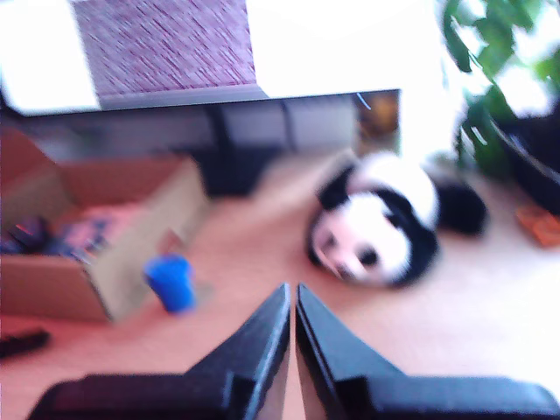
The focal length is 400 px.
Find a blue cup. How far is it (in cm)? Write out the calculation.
Location: (171, 282)
Opposite edges: (163, 255), (180, 313)
Size in the image = √((180 − 163)² + (313 − 255)²) = 60 px
Actual size ≈ 5.1 cm
Depth = focal length × actual size / size in the image = 400 × 5.1 / 60 = 34.0 cm
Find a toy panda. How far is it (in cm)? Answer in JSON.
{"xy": [384, 228], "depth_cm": 31.2}
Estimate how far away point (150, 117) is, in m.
0.666
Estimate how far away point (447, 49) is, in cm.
45.1
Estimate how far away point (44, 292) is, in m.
0.336
